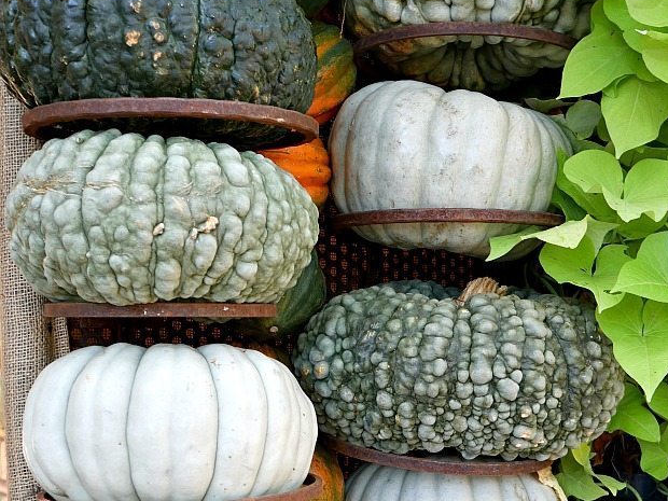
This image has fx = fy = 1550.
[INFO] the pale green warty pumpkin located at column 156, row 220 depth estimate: 4.4 feet
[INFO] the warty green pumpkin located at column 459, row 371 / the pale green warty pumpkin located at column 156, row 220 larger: the warty green pumpkin
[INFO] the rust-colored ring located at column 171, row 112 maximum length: 0.9 feet
